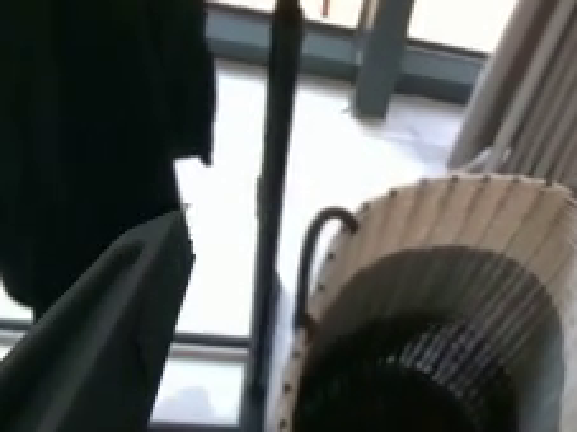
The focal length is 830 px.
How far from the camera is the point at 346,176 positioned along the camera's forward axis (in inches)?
63.12

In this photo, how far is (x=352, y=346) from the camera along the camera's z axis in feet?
4.300

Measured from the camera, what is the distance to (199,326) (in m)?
1.437

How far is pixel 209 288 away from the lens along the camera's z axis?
4.831 ft

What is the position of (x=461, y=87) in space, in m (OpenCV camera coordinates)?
(0.358, -0.267, 1.698)

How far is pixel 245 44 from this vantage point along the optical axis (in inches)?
64.93

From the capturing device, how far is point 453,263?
4.047ft

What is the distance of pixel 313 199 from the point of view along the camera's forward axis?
61.18 inches

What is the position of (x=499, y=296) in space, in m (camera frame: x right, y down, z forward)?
(0.330, 0.125, 1.264)

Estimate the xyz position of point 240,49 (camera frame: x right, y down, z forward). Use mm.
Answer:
(-86, -320, 1654)

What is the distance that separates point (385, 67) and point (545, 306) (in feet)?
1.943

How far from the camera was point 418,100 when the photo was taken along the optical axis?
5.619ft

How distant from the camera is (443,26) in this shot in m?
1.694
